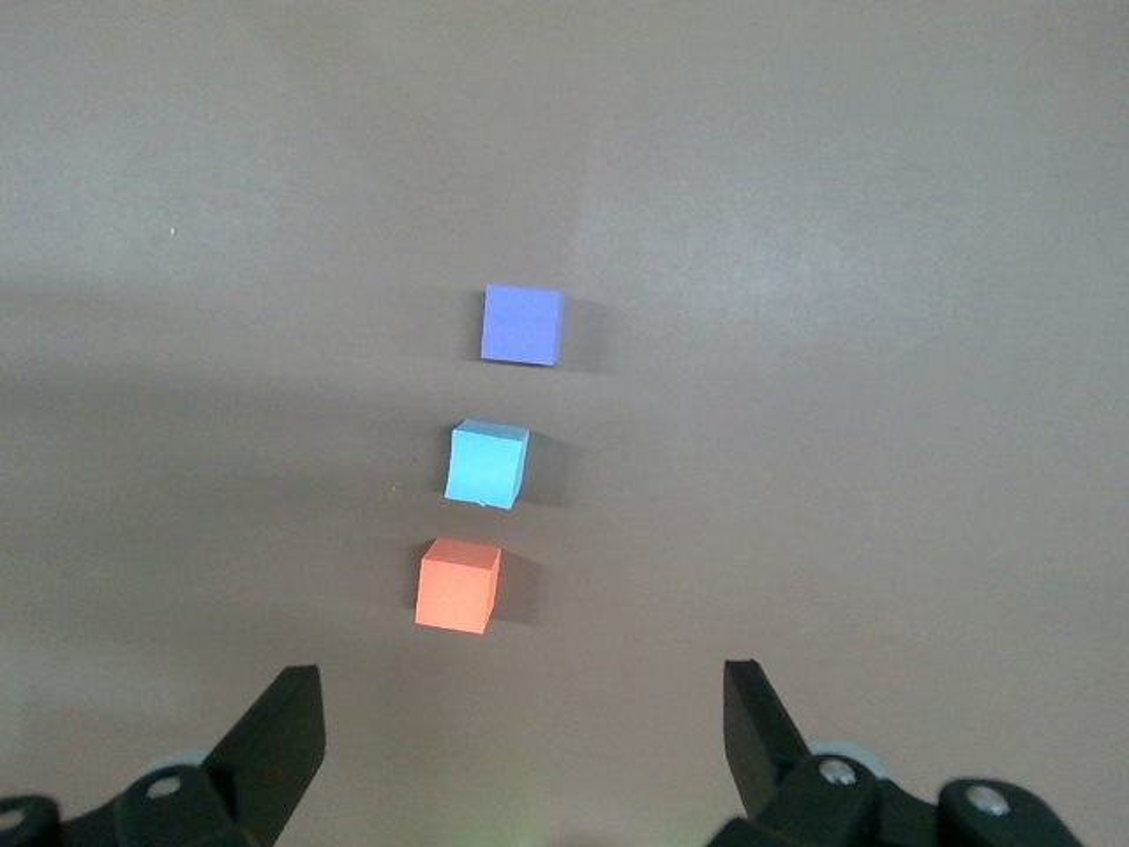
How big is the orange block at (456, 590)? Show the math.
Physical span: about 8.0 cm
Edge pixels: (450, 629), (464, 542)
Span in the image = sqrt((464 - 450)^2 + (629 - 542)^2) = 88 px
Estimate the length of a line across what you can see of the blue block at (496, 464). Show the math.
Physical span: about 6.2 cm
Edge pixels: (452, 458), (523, 469)
Span in the image = sqrt((523 - 452)^2 + (469 - 458)^2) = 72 px
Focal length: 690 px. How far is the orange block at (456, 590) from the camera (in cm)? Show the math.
Distance from the camera = focal length * physical span / span in the image = 690 * 8.0 / 88 = 62.7 cm
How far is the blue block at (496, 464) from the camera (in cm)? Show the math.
Distance from the camera = focal length * physical span / span in the image = 690 * 6.2 / 72 = 59.4 cm
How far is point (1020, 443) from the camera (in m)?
0.600
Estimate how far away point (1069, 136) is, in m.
0.558
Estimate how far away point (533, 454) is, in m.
0.635
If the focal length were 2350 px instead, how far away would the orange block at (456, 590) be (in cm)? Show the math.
Distance from the camera = focal length * physical span / span in the image = 2350 * 8.0 / 88 = 213.6 cm
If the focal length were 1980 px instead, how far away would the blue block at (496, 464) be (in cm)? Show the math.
Distance from the camera = focal length * physical span / span in the image = 1980 * 6.2 / 72 = 170.5 cm
